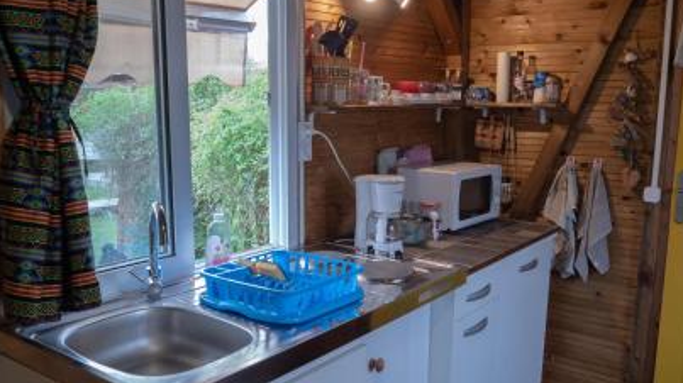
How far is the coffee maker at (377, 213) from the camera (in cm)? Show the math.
Edges: (379, 174), (379, 254)
Physical size ≈ 29.9 cm
Apparent size = 254 − 174 = 80 px
Focal length ≈ 650 px
Distance = focal length × physical size ÷ apparent size = 650 × 29.9 ÷ 80 = 242.9 cm
